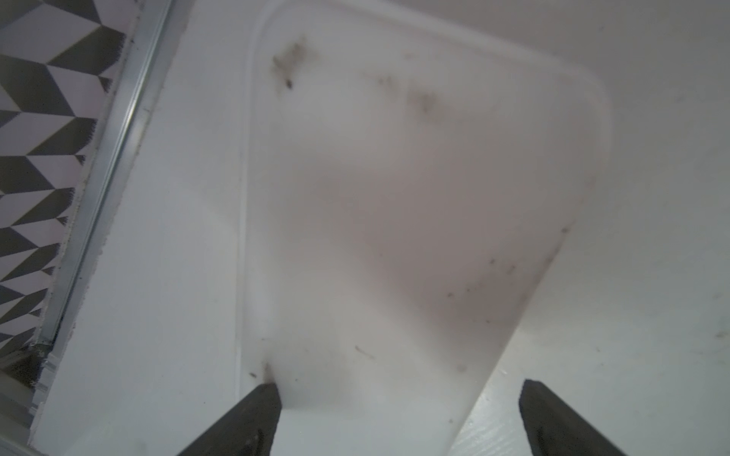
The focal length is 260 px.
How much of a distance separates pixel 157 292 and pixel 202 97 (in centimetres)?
10.3

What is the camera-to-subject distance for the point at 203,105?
0.366 feet

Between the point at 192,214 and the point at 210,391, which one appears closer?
the point at 192,214

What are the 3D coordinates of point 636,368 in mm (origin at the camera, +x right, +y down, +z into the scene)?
(123, 59, 119)

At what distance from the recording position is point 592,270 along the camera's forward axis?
0.106m

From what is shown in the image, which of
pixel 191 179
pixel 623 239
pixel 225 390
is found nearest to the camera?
pixel 623 239

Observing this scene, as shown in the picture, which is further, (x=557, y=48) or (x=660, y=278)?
(x=660, y=278)

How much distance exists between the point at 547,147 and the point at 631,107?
0.089 feet

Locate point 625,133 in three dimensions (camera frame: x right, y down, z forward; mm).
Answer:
(88, -33, 89)

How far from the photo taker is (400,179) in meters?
0.102

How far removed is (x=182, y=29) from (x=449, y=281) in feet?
0.497

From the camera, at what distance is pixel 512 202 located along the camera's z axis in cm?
10.0

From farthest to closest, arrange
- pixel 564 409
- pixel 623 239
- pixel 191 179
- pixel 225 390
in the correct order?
pixel 225 390, pixel 191 179, pixel 623 239, pixel 564 409

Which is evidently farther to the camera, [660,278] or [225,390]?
[225,390]

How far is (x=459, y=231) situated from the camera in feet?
0.347

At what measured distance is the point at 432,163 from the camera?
3.89 inches

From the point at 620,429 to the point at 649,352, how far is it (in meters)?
0.047

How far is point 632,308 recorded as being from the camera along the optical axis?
0.359 feet

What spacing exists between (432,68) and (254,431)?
0.126 m

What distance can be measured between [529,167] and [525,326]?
6.7cm

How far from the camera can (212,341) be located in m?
0.145

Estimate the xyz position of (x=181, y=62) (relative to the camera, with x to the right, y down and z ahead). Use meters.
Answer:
(-0.083, -0.069, 0.110)

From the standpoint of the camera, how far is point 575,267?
106mm
